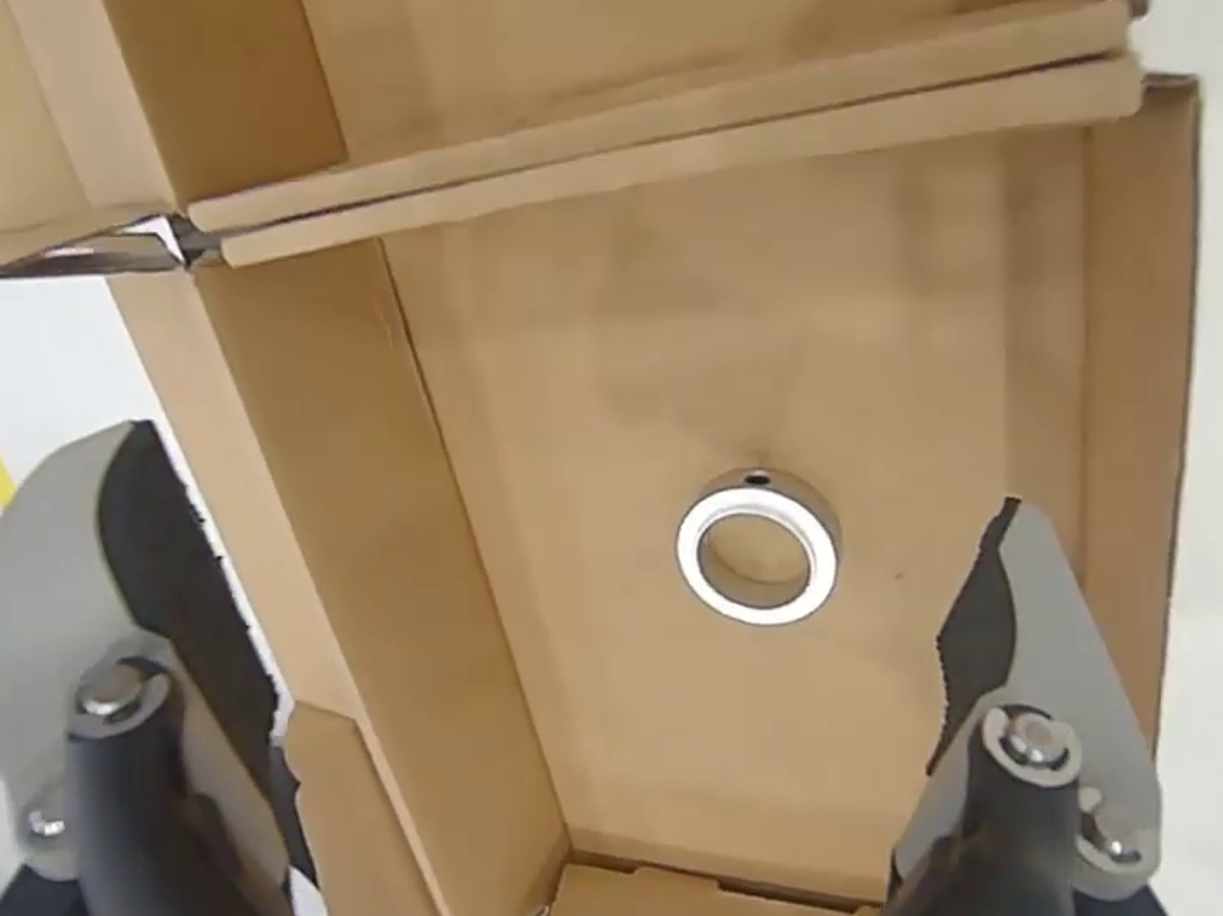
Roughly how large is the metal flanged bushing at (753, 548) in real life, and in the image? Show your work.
Physical size ≈ 4.9 cm
Edge pixels: (676, 548), (837, 548)
Size in pixels = 837 - 676 = 161 px
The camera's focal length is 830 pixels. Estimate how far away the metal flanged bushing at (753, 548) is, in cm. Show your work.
Distance = focal length * physical size / size in pixels = 830 * 4.9 / 161 = 25.3 cm
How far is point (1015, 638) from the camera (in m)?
0.09
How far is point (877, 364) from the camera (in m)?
0.23
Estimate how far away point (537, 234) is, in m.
0.25
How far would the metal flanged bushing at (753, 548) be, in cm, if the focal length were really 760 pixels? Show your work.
Distance = focal length * physical size / size in pixels = 760 * 4.9 / 161 = 23.1 cm
